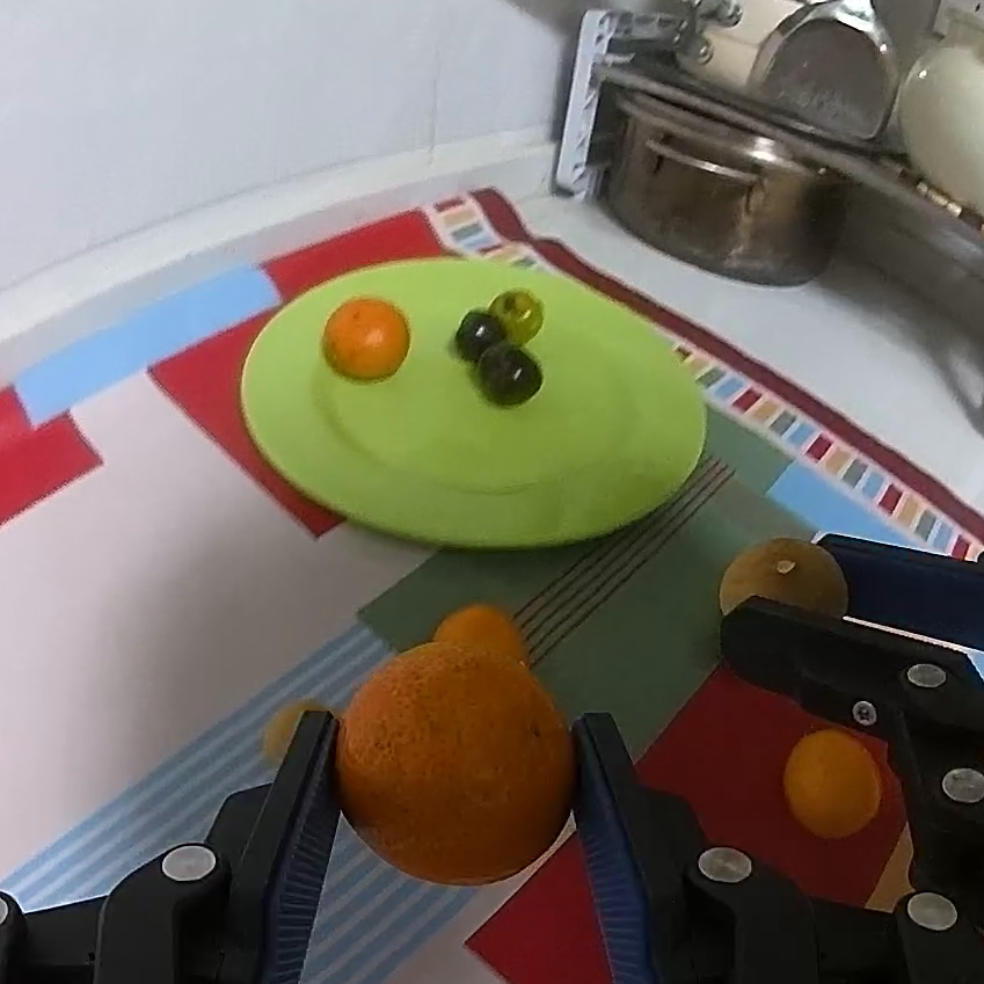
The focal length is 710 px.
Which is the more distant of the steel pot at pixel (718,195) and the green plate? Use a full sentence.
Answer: Looking at the steel pot at pixel (718,195) and the green plate, the one further back is the steel pot.
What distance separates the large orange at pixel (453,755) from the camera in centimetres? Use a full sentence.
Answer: The large orange at pixel (453,755) sits 9.5 cm from the camera.
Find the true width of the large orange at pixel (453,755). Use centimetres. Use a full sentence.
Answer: A gripper closing on the large orange at pixel (453,755) needs an opening of about 3.6 cm.
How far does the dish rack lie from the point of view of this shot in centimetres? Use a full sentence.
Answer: The camera depth at the dish rack is 50.8 cm.
